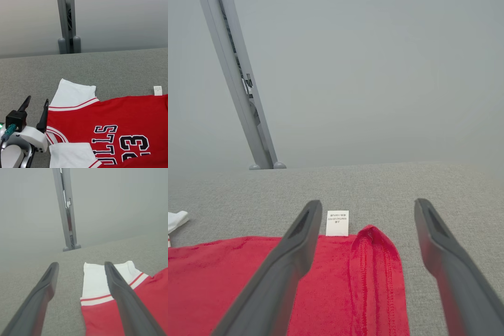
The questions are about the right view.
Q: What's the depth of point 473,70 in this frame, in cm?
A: 56.1
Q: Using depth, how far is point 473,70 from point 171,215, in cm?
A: 68.3
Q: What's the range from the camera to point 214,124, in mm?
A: 720
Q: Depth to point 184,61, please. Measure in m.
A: 0.646
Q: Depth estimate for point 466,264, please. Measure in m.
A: 0.065
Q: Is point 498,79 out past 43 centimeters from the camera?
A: Yes
